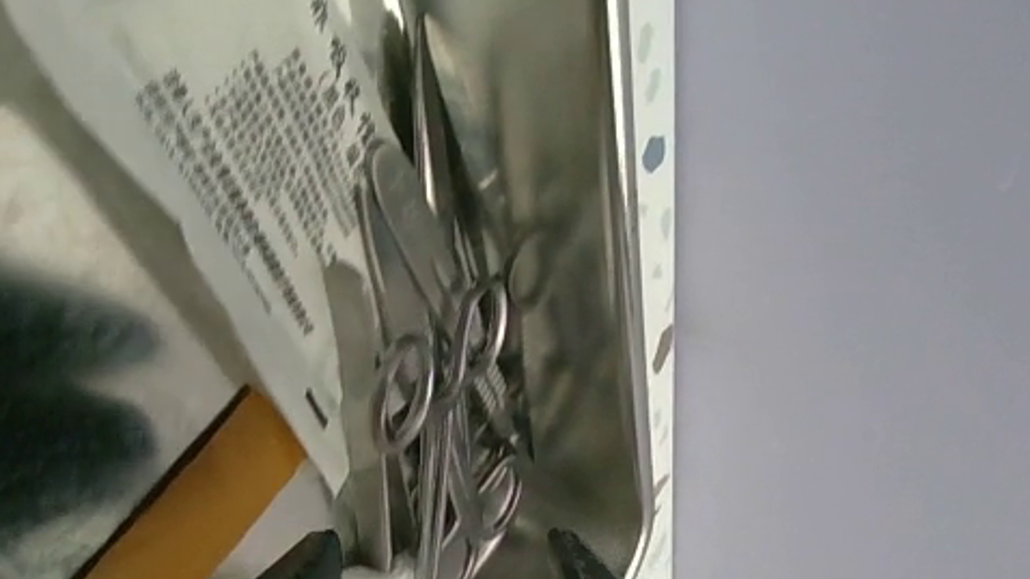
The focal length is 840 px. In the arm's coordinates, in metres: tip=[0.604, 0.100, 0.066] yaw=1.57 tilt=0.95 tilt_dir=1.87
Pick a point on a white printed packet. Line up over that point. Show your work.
White printed packet: at (169, 3)
Where the gripper would land: (281, 452)
Error right in the image ≈ -0.011 m
Error up in the image ≈ 0.085 m
Image right, in the arm's axes = (cos(yaw), sin(yaw)) = (cos(1.57), sin(1.57)) = (0.001, 1.000)
Image up, in the arm's axes = (-sin(yaw), cos(yaw)) = (-1.000, 0.001)
Move = error right × image right + error up × image up = -0.011 × (0.001, 1.000) + 0.085 × (-1.000, 0.001) = (-0.085, -0.011) m
Goal = tip + move = (0.604, 0.100) + (-0.085, -0.011) = (0.519, 0.089) m
Length of the move = √((-0.085)² + (-0.011)²) = 0.086 m
Already lined up (within 0.02 m)? 0.086 ≥ 0.02, so no
